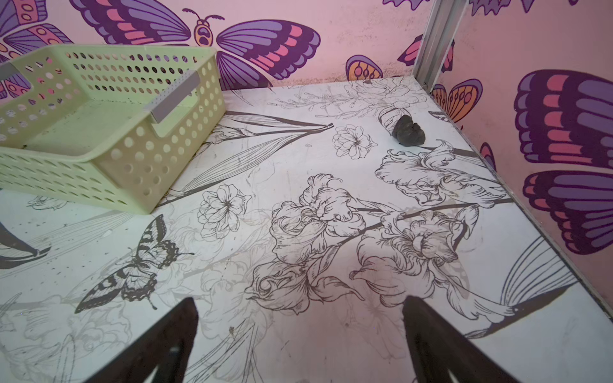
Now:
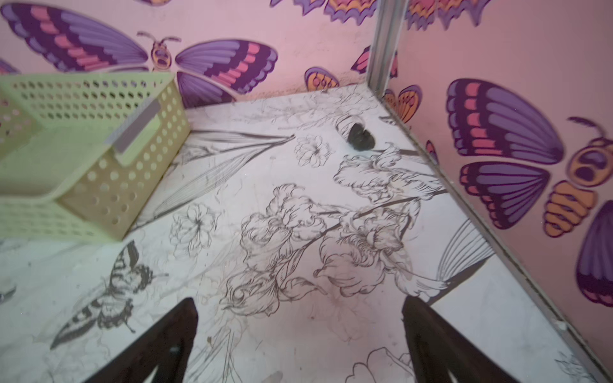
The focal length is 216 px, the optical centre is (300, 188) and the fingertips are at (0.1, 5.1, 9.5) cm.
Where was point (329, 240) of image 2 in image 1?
[368, 239]
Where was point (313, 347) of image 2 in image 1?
[346, 359]
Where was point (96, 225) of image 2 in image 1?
[128, 193]
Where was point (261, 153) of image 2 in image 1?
[296, 139]
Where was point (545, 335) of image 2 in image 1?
out of view
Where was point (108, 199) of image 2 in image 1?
[142, 169]
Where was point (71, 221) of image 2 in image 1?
[106, 186]
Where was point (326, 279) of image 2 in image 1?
[364, 283]
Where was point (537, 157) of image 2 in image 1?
out of view
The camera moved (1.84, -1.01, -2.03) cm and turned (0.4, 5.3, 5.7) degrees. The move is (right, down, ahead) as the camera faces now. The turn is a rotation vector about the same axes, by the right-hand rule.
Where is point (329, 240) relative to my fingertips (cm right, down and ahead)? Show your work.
In image 1: (368, 239)
Lens distortion: small
Corrected for the turn = (368, 239) rotated by (-0.4, -5.3, -5.7) degrees = (351, 233)
Parallax in x = 351 - 329 = 22 px
Pixels from centre = 351 - 300 = 51 px
Depth = (focal length * move right - pixels from centre * move ahead) / parallax = (216 * 1.84 - 51 * (-2.03)) / 22 = (397.44 - (-103.53)) / 22 = 500.97 / 22 = 22.8 cm
Right of the camera ~ 3.0 cm
Down from the camera ~ 5.1 cm
From the fingertips = (right, down, depth) - fingertips = (3.0, 5.1, 22.8) - (0.1, 5.1, 9.5) = (2.9, 0.0, 13.3) cm
Would closing now pinch that exact spot? no
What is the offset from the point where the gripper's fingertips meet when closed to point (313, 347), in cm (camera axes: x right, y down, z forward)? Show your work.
In image 1: (346, 359)
Lens distortion: small
Corrected for the turn = (346, 359) rotated by (-0.4, -5.3, -5.7) degrees = (342, 354)
Parallax in x = 342 - 313 = 29 px
Pixels from centre = 342 - 300 = 42 px
Depth = (focal length * move right - pixels from centre * move ahead) / parallax = (216 * 1.84 - 42 * (-2.03)) / 29 = (397.44 - (-85.26)) / 29 = 482.7 / 29 = 16.6 cm
Right of the camera ~ 1.0 cm
Down from the camera ~ 11.5 cm
From the fingertips = (right, down, depth) - fingertips = (1.0, 11.5, 16.6) - (0.1, 5.1, 9.5) = (0.9, 6.4, 7.1) cm
Would closing now pinch that exact spot? no
